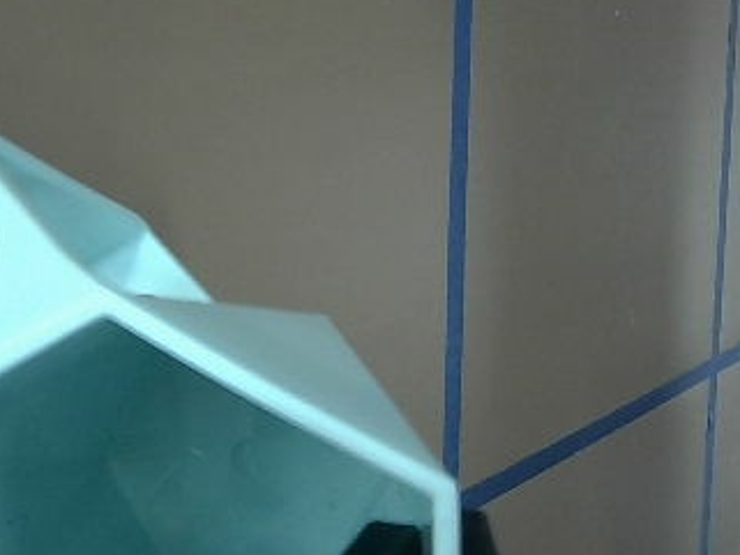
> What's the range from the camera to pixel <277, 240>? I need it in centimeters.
It's 29.3 centimeters away.
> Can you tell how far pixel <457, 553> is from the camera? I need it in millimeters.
Estimated at 140 millimeters.
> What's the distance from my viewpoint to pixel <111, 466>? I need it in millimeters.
206 millimeters.
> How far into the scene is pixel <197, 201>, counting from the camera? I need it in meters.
Its depth is about 0.267 meters.
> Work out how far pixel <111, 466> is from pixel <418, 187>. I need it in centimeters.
About 16.3 centimeters, straight-line.
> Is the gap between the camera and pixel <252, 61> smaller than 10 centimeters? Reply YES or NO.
NO.
